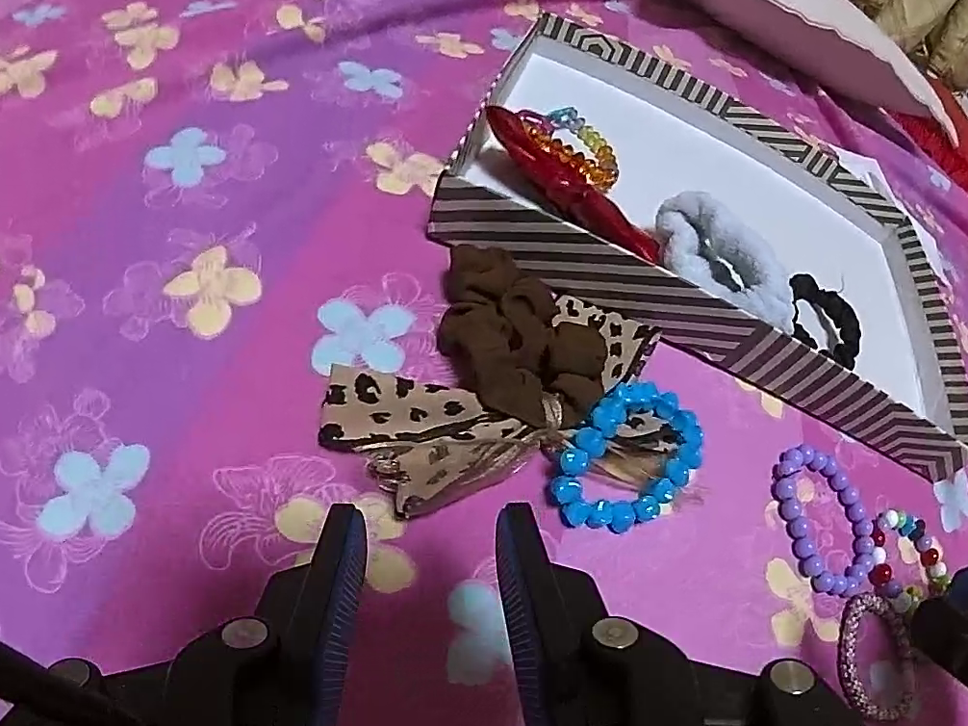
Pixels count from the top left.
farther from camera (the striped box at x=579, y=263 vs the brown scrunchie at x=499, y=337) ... striped box
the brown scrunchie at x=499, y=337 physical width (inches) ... 3
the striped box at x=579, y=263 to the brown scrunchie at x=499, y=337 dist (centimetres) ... 6
